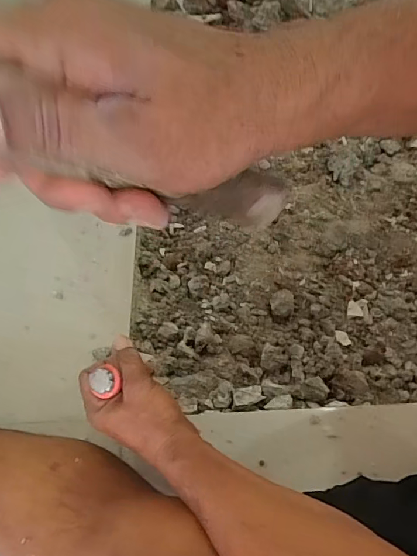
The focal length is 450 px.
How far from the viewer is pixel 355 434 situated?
51.4cm

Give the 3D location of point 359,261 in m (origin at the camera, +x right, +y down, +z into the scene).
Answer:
(0.236, -0.023, 0.704)

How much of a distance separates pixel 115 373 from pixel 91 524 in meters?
0.135

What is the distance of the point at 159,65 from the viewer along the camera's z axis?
0.545ft

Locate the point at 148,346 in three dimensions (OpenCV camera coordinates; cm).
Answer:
(-8.4, 9.8, 63.5)

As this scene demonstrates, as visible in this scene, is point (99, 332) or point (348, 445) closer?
point (348, 445)

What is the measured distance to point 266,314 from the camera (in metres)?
0.666

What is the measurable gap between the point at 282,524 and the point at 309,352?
1.111 ft

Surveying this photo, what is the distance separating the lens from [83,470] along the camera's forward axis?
1.382 feet

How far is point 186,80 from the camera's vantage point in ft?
0.560

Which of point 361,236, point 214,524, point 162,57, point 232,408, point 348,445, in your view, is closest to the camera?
point 162,57

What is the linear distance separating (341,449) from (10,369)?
0.430 m

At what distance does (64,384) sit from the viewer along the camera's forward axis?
58.2cm

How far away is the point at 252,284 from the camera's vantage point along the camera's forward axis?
68.5cm

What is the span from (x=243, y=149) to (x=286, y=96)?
27 millimetres

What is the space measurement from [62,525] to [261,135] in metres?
0.373

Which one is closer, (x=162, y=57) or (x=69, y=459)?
(x=162, y=57)

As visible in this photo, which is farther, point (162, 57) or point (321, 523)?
point (321, 523)

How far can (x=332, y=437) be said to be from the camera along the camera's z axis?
0.514 metres

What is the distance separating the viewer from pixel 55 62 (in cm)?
17.0

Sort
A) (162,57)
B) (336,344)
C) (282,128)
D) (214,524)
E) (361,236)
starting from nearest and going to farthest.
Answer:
(162,57) < (282,128) < (214,524) < (336,344) < (361,236)

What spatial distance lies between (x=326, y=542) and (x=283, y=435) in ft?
0.785

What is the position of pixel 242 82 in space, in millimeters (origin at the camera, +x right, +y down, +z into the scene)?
(13, -73, 184)
